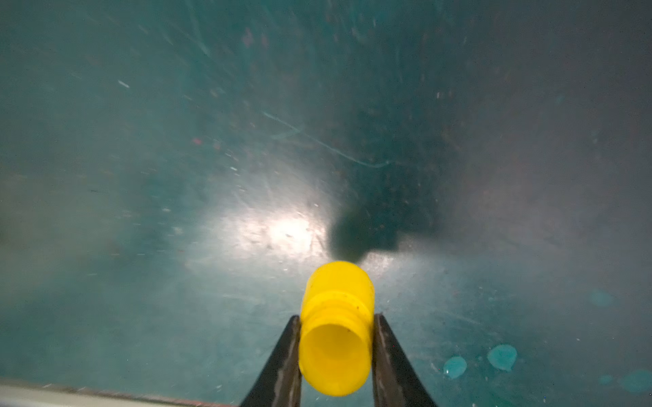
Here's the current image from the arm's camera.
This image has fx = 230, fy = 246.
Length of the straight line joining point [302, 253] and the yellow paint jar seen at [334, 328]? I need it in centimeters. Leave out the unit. 6.2
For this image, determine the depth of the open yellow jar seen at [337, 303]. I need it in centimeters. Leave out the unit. 8.1
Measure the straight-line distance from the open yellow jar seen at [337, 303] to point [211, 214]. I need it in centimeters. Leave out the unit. 9.3
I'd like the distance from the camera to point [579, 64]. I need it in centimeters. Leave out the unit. 9.4
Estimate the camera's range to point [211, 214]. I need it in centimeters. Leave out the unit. 13.3
